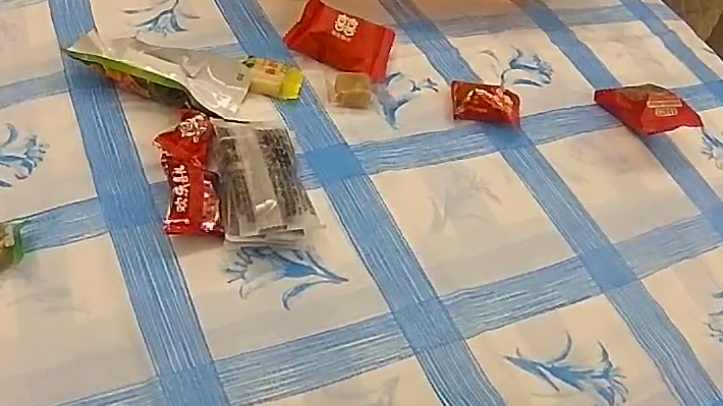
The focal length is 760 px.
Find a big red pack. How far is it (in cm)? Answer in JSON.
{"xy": [339, 36], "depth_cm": 47.7}
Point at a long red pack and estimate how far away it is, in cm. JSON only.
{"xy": [188, 186], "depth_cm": 38.2}
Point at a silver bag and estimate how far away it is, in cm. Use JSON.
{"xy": [166, 74], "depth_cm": 42.7}
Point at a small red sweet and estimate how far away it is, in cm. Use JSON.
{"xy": [484, 102], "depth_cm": 47.2}
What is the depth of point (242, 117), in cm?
44.8
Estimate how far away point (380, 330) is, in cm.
36.7
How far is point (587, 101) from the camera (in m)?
0.521
